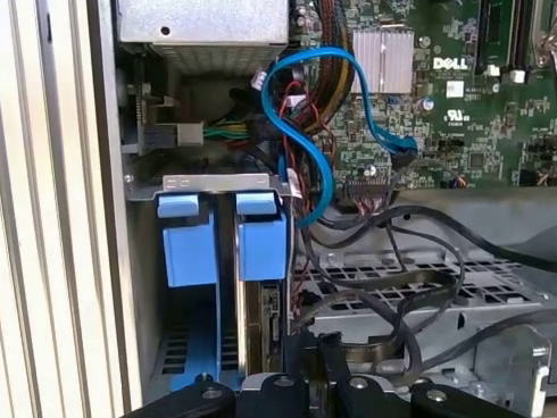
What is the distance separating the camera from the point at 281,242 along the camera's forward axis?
0.644 feet

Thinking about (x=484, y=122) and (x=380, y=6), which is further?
(x=484, y=122)

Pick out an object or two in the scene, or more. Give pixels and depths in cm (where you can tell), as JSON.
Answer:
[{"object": "green circuit board", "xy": [455, 107], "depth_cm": 33.9}, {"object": "blue cable", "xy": [308, 148]}, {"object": "disk", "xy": [264, 328], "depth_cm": 20.8}]

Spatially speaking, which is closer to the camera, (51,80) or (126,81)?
(126,81)

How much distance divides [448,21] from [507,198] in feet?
0.500

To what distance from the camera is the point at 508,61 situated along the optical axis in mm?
320

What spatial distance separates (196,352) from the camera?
0.879 ft

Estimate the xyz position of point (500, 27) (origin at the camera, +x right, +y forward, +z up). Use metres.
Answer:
(0.152, 0.309, 0.124)

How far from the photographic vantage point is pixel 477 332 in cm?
27.2

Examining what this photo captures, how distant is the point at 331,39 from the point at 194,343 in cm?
19.8

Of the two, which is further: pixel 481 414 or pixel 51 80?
pixel 51 80

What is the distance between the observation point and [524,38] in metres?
0.321

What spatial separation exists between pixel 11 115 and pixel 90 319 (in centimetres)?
15.9

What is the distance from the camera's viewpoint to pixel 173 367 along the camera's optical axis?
10.04 inches

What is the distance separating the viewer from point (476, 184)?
14.01 inches

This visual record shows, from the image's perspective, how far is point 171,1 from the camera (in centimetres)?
16.2

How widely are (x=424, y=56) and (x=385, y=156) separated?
0.250 feet

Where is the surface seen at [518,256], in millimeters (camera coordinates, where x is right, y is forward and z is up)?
(171, 321, -34)
